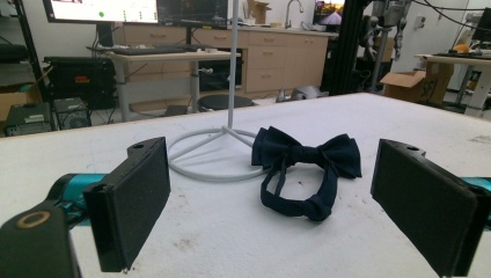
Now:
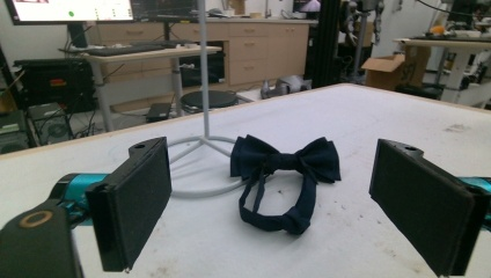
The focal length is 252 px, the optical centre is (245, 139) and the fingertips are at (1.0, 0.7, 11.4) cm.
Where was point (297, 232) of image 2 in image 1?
[318, 218]
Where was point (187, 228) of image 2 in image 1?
[209, 207]
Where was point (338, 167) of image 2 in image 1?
[359, 164]
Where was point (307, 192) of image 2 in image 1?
[329, 182]
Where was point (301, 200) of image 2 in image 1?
[323, 190]
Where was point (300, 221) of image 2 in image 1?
[322, 207]
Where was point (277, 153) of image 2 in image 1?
[299, 145]
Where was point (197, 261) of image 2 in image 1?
[219, 236]
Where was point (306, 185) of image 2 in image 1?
[328, 176]
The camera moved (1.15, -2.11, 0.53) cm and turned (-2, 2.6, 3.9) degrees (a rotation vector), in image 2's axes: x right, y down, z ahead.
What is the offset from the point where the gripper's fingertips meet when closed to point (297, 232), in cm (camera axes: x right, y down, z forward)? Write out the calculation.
In image 1: (318, 218)
Lens distortion: small
Corrected for the turn = (318, 218) rotated by (2, -2.6, -3.9) degrees = (310, 203)
Disparity in y = 203 - 232 = -29 px
Pixels from centre = 203 - 139 = 64 px
Depth = (focal length · move down - pixels from centre · move ahead) / disparity = (252 · (-2.11) - 64 · 0.53) / (-29) = (-531.72 - 33.92) / (-29) = -565.64 / (-29) = 19.5 cm
Right of the camera = (x - centre x) · depth / focal length = (297 - 245) · 19.5 / 252 = 4.0 cm
Down from the camera = (y - centre y) · depth / focal length = (232 - 139) · 19.5 / 252 = 7.2 cm
From the fingertips = (right, down, depth) - fingertips = (4.0, 7.2, 19.5) - (1.0, 0.7, 11.4) = (3.0, 6.5, 8.1) cm
Between the fingers? no
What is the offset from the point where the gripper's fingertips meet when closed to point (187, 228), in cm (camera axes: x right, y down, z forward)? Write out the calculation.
In image 1: (209, 207)
Lens distortion: small
Corrected for the turn = (209, 207) rotated by (2, -2.6, -3.9) degrees = (202, 201)
Disparity in y = 201 - 228 = -27 px
Pixels from centre = 201 - 139 = 62 px
Depth = (focal length · move down - pixels from centre · move ahead) / disparity = (252 · (-2.11) - 62 · 0.53) / (-27) = (-531.72 - 32.86) / (-27) = -564.58 / (-27) = 20.9 cm
Right of the camera = (x - centre x) · depth / focal length = (187 - 245) · 20.9 / 252 = -4.8 cm
Down from the camera = (y - centre y) · depth / focal length = (228 - 139) · 20.9 / 252 = 7.4 cm
From the fingertips = (right, down, depth) - fingertips = (-4.8, 7.4, 20.9) - (1.0, 0.7, 11.4) = (-5.8, 6.7, 9.5) cm
Between the fingers? no
